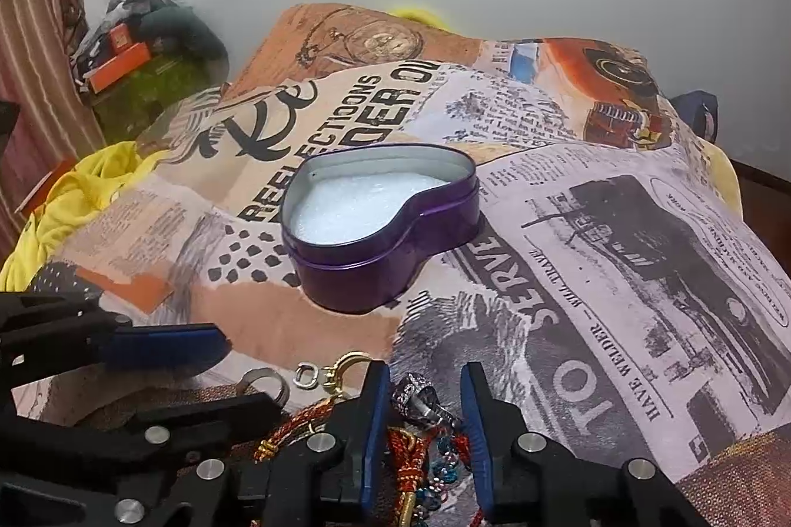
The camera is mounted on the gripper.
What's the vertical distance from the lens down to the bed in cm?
11.2

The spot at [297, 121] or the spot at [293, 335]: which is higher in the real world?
spot at [297, 121]

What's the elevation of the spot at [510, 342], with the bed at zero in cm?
0.0

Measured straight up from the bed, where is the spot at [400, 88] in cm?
2.8

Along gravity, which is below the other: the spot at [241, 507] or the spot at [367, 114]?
spot at [367, 114]

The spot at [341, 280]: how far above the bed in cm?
1.7

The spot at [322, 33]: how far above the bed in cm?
8.0

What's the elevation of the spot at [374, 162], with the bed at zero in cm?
2.5

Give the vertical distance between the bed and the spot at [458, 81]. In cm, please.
2.6

